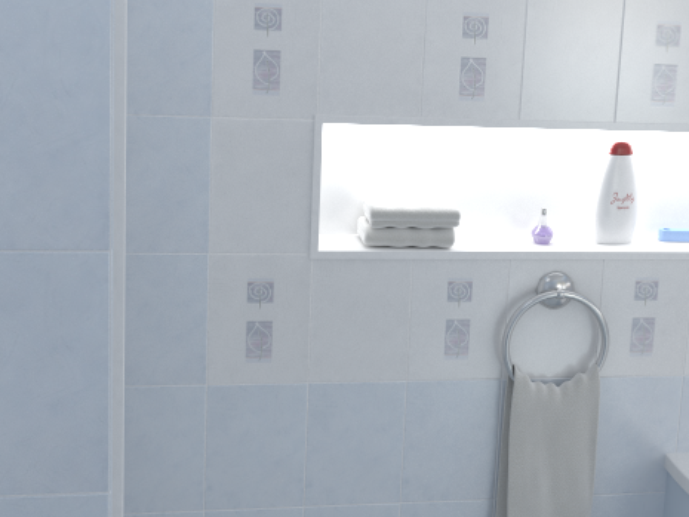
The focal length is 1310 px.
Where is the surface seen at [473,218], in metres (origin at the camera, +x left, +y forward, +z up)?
(-0.34, 3.50, 0.11)

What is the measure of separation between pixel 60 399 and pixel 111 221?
0.25 metres

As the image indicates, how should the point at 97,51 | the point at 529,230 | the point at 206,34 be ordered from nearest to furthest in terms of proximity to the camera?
1. the point at 97,51
2. the point at 206,34
3. the point at 529,230

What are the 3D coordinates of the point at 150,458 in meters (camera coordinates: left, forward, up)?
(0.48, 3.30, -0.49)

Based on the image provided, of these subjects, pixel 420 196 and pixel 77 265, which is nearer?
pixel 77 265

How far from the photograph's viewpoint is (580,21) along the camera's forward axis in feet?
10.6

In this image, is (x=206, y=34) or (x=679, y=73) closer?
(x=206, y=34)

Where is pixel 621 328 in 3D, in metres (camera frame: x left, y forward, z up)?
(-0.73, 3.43, -0.18)

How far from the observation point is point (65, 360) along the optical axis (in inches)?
68.7

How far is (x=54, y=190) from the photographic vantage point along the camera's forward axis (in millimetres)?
1692

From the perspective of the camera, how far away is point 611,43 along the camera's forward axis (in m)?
3.25

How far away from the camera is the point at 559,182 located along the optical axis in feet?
11.5

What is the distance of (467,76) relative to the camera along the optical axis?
10.5 ft

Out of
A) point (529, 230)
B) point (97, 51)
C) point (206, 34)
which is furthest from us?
point (529, 230)

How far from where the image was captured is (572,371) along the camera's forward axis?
3435mm

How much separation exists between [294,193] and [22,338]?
5.02 feet

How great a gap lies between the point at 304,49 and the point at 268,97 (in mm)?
141

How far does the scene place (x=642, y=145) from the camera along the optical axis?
352 cm

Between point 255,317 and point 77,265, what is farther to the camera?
point 255,317

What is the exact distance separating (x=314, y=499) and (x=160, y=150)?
38.7 inches

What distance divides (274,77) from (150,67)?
0.29m

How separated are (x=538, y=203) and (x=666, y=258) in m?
0.37

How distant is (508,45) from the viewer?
3.21 m
